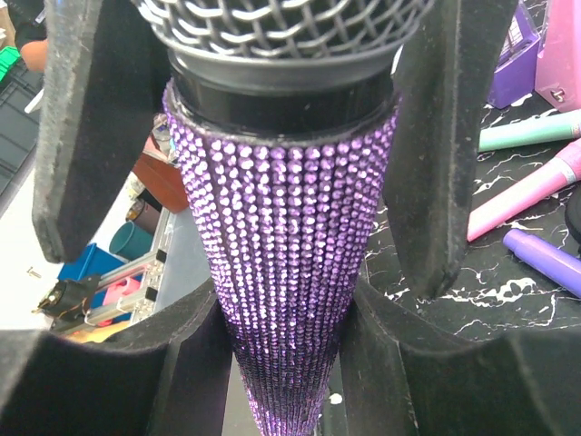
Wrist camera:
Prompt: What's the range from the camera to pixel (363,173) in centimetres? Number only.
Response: 6.4

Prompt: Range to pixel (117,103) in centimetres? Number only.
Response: 7.9

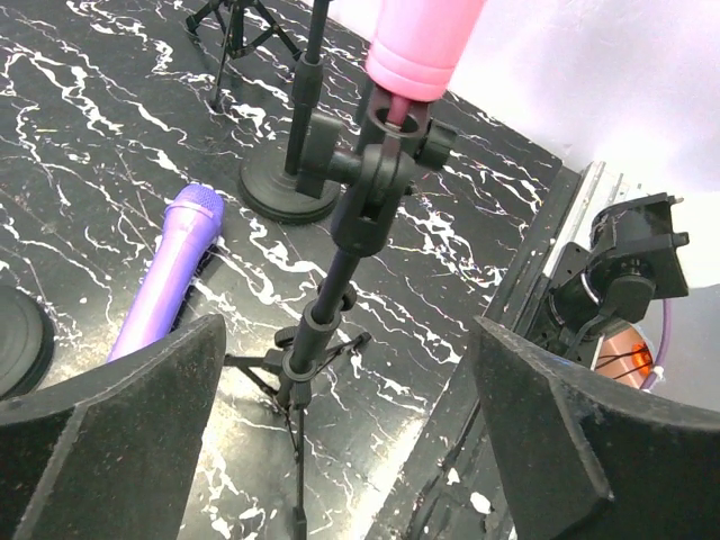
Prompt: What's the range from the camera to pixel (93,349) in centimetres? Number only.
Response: 34.1

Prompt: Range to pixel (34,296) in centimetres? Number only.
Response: 35.1

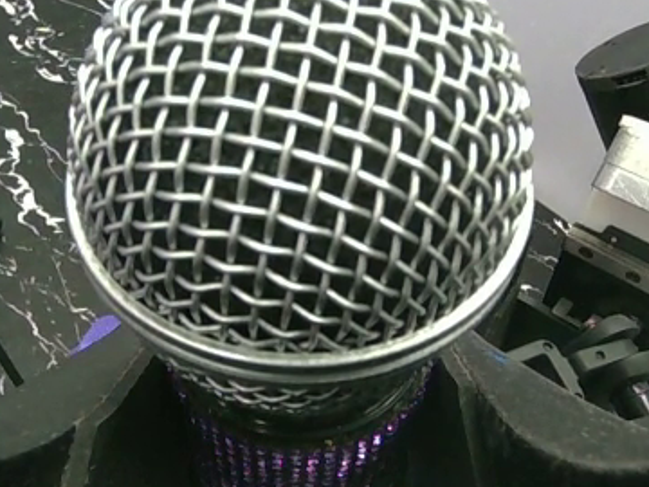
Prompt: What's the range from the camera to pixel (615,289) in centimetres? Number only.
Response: 28.6

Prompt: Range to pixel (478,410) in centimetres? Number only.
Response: 8.3

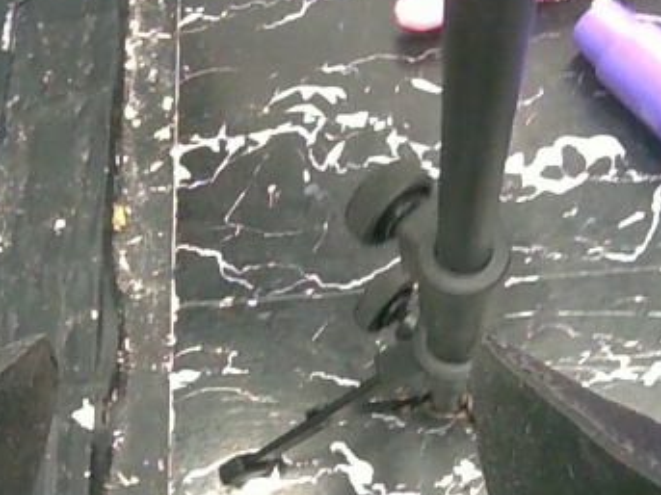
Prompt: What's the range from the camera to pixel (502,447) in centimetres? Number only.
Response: 13.1

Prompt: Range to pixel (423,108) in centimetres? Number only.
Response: 35.9

